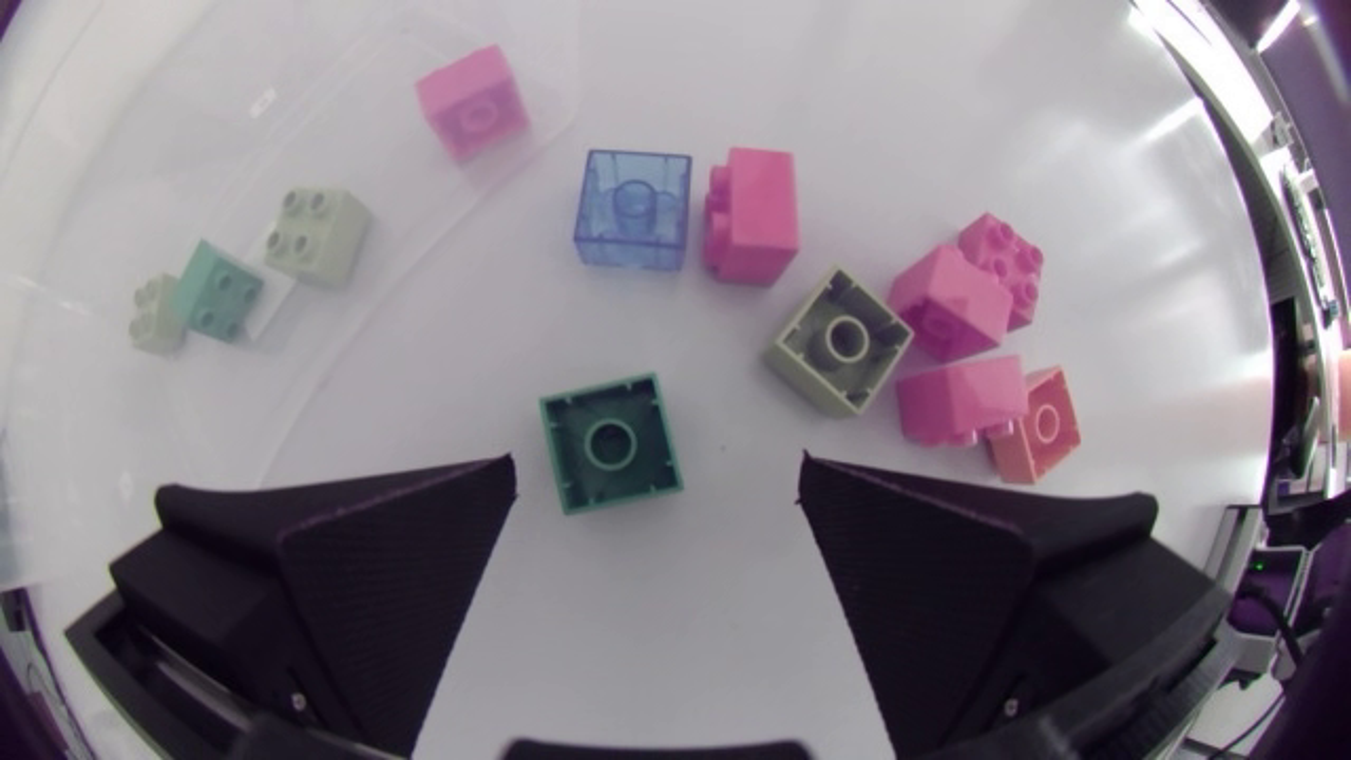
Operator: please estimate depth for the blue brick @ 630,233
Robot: 13.1 cm
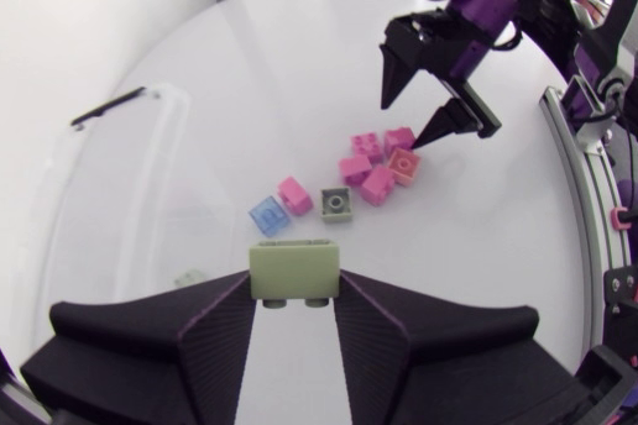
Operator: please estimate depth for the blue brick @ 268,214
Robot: 29.6 cm
